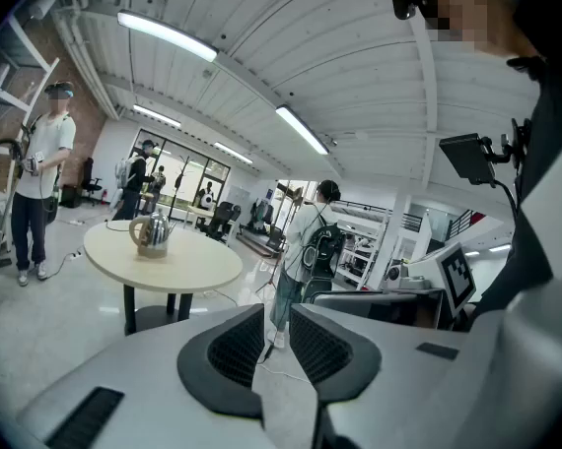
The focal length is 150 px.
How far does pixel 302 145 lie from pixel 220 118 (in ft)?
6.61

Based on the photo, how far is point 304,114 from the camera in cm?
219.9

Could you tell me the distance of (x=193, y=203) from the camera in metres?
5.09

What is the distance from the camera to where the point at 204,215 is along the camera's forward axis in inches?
115.09

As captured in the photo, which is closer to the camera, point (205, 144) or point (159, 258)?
point (159, 258)

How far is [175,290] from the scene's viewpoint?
17.85 inches

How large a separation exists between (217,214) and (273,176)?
306.8cm

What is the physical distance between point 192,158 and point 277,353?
6.04 meters

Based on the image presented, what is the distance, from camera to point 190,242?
3.343 feet

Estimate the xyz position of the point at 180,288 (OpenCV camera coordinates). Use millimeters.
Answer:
(-382, 240, 472)

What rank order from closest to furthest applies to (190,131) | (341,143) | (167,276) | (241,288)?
1. (167,276)
2. (241,288)
3. (341,143)
4. (190,131)

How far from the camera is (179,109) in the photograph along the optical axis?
8.104 ft

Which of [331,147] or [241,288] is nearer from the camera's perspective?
[241,288]

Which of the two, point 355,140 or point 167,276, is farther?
point 355,140

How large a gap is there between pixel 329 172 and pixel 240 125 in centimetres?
271.0

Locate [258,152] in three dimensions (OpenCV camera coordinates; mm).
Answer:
(-642, -2152, 4156)

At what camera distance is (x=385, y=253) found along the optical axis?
2789 millimetres

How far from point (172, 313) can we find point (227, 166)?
18.381 feet

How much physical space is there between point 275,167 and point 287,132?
182.1 cm

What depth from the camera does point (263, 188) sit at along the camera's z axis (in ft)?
19.57

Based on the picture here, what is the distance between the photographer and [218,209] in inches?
117.37

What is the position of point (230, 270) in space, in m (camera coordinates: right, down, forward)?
(-0.301, 0.271, 0.827)

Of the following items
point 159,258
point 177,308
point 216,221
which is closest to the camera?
point 159,258
